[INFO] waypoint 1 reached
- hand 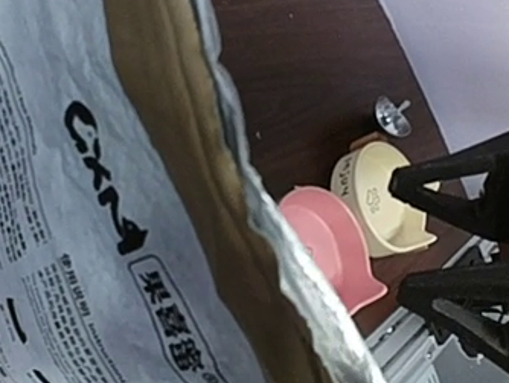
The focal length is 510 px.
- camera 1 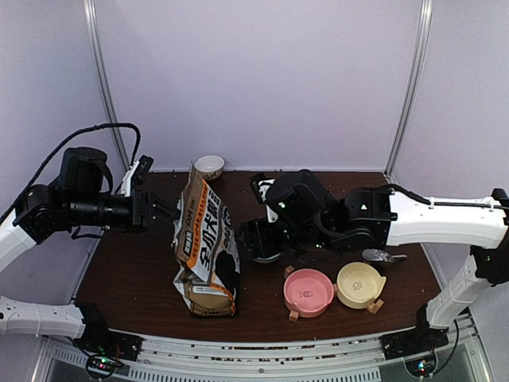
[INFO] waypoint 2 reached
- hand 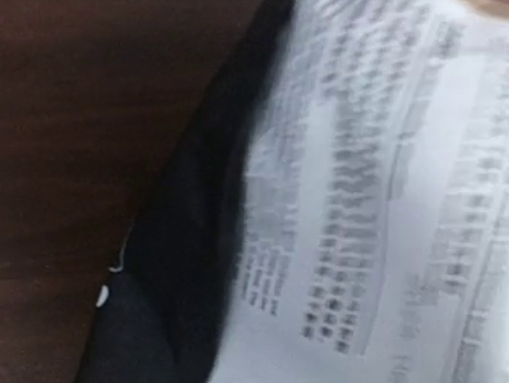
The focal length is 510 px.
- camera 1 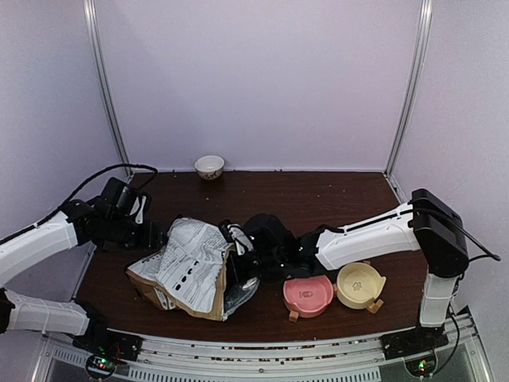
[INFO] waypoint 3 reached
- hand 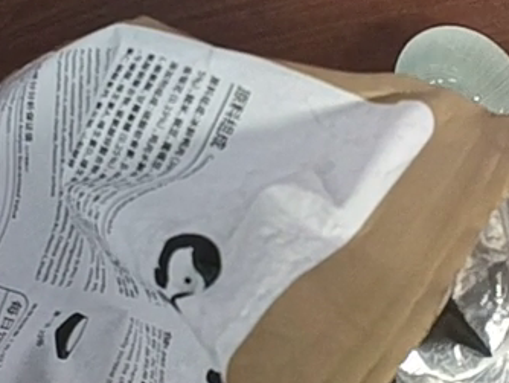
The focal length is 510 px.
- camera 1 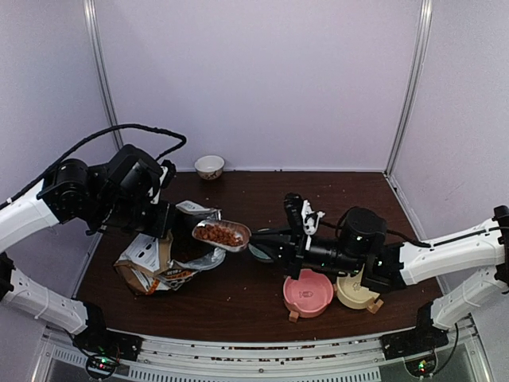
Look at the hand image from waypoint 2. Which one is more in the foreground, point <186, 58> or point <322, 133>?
point <322, 133>

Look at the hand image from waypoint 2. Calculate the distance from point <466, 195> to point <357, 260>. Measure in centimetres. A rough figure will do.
roughly 3 centimetres

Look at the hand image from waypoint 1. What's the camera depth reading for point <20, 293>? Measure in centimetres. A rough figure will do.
roughly 17 centimetres

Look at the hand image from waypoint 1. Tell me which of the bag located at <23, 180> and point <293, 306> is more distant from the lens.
the bag located at <23, 180>

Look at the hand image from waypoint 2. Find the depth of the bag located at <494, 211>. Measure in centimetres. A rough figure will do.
roughly 10 centimetres

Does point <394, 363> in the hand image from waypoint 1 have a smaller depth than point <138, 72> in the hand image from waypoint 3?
no

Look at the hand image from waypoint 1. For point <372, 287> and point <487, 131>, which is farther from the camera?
point <487, 131>

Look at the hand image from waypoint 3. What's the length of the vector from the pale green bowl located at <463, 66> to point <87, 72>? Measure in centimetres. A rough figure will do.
roughly 30 centimetres

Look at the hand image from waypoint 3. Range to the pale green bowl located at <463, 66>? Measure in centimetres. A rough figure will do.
roughly 36 centimetres

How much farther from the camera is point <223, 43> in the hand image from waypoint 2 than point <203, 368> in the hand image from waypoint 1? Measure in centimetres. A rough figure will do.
11 centimetres

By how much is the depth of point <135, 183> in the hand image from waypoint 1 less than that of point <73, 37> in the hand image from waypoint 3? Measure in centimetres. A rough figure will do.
26 centimetres

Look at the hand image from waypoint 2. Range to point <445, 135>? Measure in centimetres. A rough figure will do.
roughly 10 centimetres

